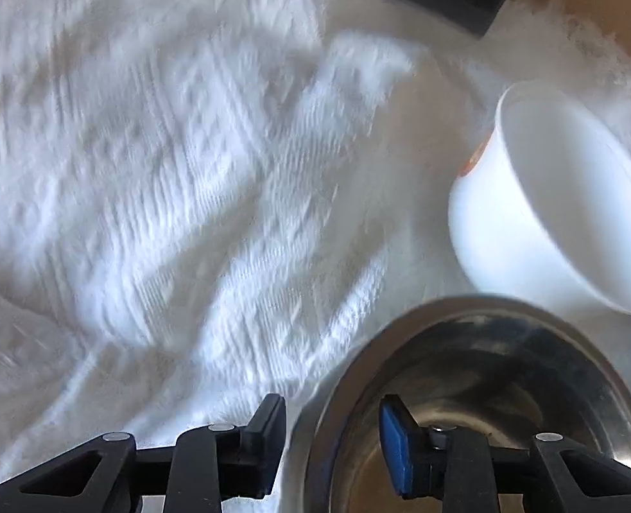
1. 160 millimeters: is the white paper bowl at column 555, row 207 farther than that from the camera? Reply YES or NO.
YES
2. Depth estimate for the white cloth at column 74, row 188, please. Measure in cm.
Approximately 21.6 centimeters
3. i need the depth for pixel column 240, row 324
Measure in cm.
Approximately 21.3 centimeters
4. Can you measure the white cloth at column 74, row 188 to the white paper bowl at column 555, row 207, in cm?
Approximately 28.5 centimeters
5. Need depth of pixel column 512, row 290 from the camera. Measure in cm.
Approximately 22.9 centimeters
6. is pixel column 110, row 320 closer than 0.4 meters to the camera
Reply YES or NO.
YES
